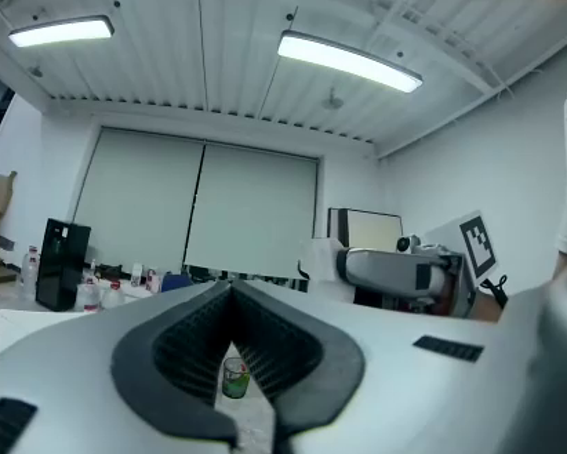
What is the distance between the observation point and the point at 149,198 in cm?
256.7

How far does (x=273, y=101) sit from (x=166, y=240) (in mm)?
2422

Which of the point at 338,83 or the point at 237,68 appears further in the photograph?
the point at 338,83

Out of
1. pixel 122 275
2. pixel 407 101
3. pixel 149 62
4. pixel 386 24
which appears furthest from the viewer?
pixel 122 275

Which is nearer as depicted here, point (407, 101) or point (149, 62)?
point (149, 62)

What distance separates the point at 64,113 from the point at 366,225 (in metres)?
5.151

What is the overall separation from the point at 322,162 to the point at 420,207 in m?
1.593

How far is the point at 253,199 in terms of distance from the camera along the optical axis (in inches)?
119.79

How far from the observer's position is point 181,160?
2727mm

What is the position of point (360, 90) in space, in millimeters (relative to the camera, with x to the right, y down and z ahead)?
(963, -1488, 2071)

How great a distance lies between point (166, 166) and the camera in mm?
2651

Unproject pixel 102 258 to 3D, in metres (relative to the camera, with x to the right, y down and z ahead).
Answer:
(-2.506, 0.595, 2.308)

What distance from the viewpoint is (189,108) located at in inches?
96.71

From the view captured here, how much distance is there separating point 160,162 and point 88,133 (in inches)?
52.45

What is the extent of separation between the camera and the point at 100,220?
230.0 centimetres

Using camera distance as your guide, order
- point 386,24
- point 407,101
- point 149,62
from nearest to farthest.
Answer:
1. point 386,24
2. point 149,62
3. point 407,101

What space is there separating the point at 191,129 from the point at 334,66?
2.153 meters

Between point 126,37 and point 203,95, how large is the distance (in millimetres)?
1189

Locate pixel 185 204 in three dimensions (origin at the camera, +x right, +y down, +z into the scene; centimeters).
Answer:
(-138.6, -28.3, 274.1)

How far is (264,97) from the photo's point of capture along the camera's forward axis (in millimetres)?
2257

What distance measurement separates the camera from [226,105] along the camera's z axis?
2.427 metres

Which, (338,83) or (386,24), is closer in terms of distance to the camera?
(386,24)

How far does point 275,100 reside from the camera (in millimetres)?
2315
